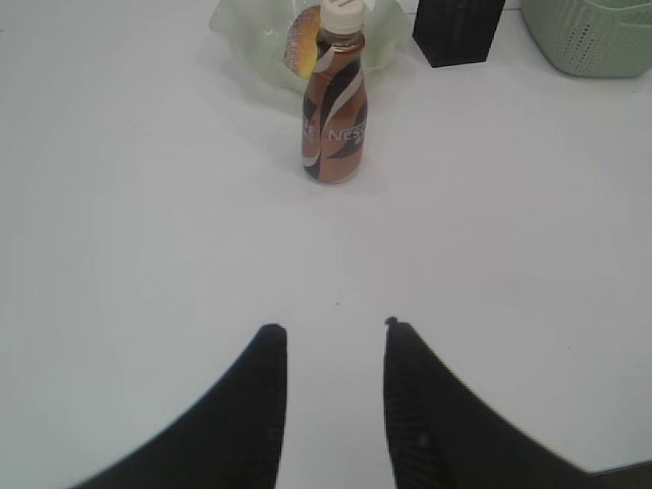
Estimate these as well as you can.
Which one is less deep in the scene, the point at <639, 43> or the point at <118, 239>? The point at <118, 239> is the nearer one.
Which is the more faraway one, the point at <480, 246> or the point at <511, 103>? the point at <511, 103>
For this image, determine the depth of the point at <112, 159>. The depth is 484 millimeters.
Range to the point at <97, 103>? Somewhere near 534 millimeters.
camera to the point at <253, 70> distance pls Close to 566 millimeters.
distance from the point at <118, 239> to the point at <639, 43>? Straight line: 574 millimeters.
